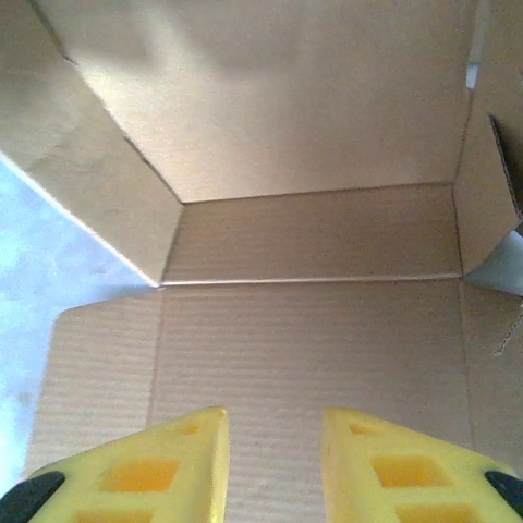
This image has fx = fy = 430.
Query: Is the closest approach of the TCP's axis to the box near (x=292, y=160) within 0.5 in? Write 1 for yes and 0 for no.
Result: 0
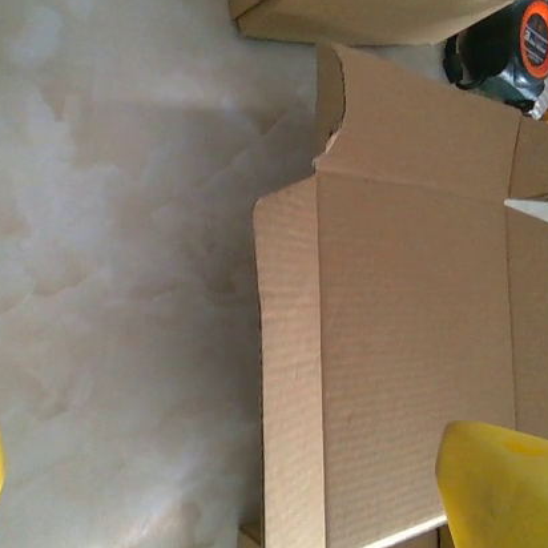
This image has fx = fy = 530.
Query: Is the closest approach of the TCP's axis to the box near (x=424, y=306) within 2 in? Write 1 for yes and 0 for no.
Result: 0
